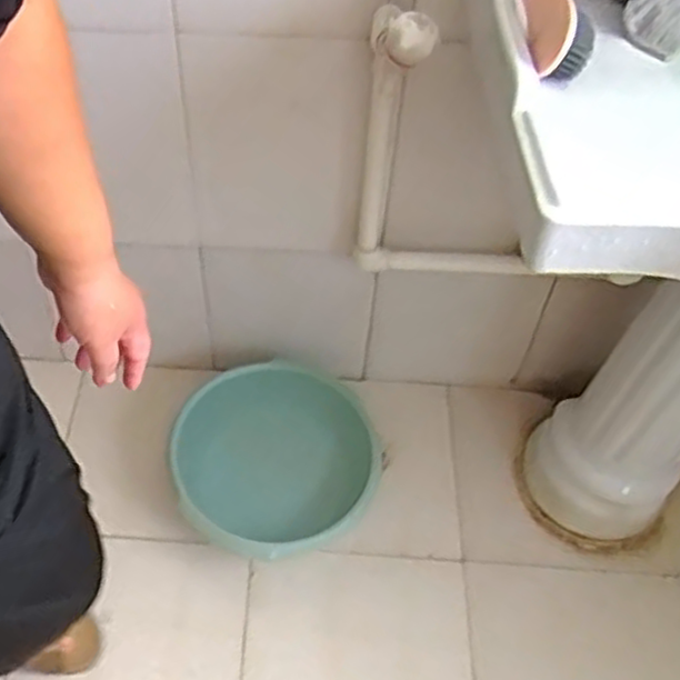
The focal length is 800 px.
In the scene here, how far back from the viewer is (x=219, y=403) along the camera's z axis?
3.747ft

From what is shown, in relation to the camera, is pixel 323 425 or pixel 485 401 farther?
pixel 485 401

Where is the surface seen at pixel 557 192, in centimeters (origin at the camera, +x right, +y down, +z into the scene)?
(13.7, -9.5, 52.2)

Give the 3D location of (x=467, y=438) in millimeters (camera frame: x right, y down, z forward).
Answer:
(195, 152, 1280)

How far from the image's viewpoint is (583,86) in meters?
0.597

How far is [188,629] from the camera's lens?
1.059 metres

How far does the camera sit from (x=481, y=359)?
1284 millimetres

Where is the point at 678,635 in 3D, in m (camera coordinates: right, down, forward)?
(0.453, 0.398, 1.146)

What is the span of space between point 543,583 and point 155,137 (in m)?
0.810

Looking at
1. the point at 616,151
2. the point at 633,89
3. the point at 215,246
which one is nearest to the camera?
the point at 616,151

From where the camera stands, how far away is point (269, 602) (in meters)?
1.074

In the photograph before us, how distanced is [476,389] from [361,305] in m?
0.282

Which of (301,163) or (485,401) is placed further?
(485,401)

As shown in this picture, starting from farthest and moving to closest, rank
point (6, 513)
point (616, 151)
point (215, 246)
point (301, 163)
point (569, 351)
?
1. point (569, 351)
2. point (215, 246)
3. point (301, 163)
4. point (616, 151)
5. point (6, 513)

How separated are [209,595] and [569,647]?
19.07 inches

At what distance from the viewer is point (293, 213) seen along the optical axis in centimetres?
103.5

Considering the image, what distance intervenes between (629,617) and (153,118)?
0.920 metres

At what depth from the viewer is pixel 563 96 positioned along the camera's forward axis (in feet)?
1.941

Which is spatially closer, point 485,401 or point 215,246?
point 215,246

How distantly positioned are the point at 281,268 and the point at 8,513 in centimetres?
67.5

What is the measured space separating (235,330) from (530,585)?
0.570m

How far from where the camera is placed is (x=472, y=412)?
4.274 ft

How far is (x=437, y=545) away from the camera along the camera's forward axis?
1186mm
